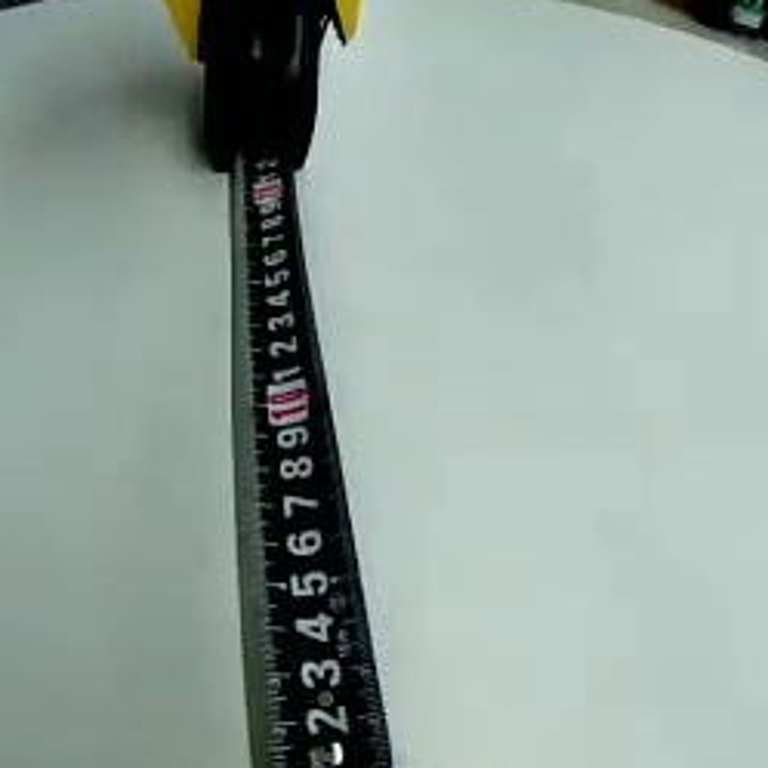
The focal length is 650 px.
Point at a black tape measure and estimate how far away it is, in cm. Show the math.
Pixel: (300, 565)
Opposite edges: (247, 500), (345, 487)
Apparent size = sqrt((345 - 247)^2 + (500 - 487)^2) = 99 px
Actual size: about 2.3 cm
Depth = focal length * actual size / apparent size = 650 * 2.3 / 99 = 15.1 cm
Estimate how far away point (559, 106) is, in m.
0.301
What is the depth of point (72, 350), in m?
0.183
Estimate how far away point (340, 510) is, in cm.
14.8
